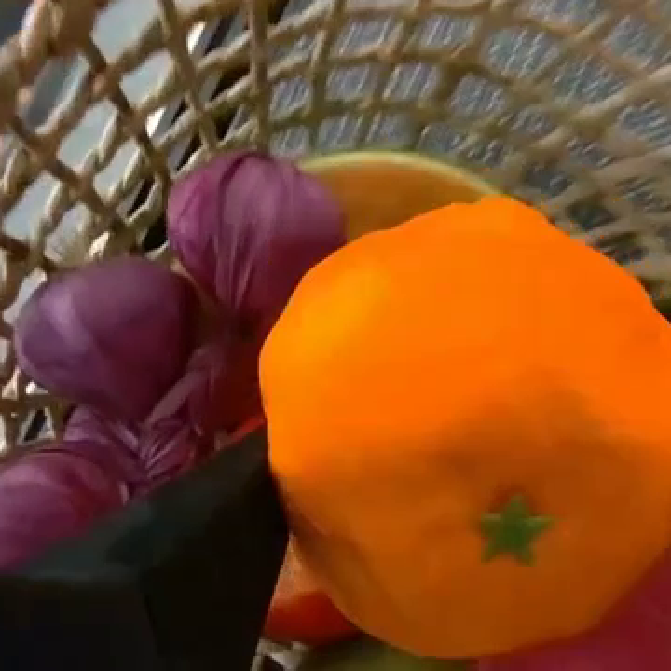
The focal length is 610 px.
The lateral shift required before the jaws line up with the orange @ (481, 427) is 0.3 cm left.
The camera is separated from the orange @ (481, 427) by 7.7 cm.
In the eye-in-hand camera, the up/down gap between the gripper's aim and the orange @ (481, 427) is 1.9 cm up.
